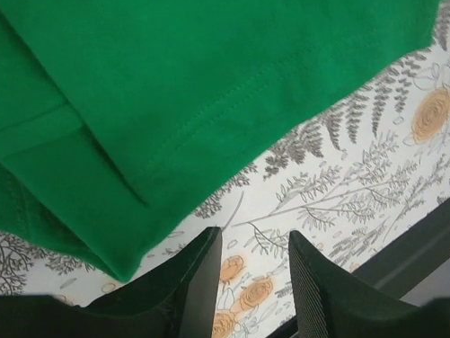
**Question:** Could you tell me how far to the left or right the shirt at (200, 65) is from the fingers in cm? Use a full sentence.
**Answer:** The side-to-side move that centers the gripper on the shirt at (200, 65) is 1.9 cm to the left.

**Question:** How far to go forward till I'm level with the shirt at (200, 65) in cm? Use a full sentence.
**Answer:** Only counting the approach direction, the shirt at (200, 65) is forward of the fingertip plane by 3.7 cm.

